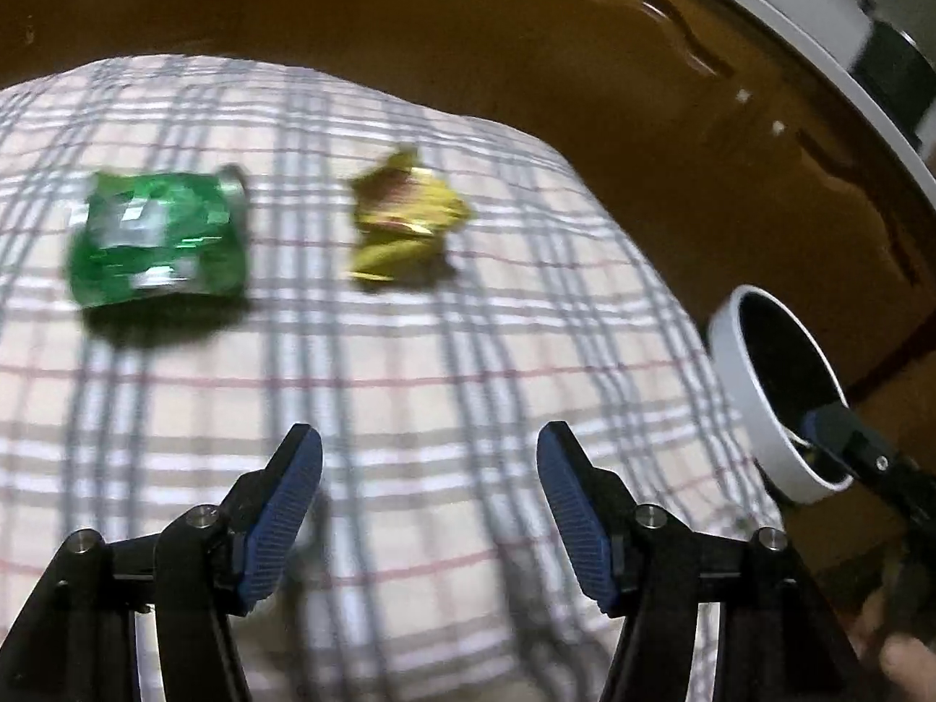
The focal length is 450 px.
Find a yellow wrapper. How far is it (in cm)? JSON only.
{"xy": [404, 208], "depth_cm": 19.7}
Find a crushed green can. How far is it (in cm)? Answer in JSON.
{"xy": [175, 231], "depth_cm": 14.7}
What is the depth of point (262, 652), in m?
0.104
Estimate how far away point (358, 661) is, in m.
0.111
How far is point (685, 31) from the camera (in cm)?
47.9
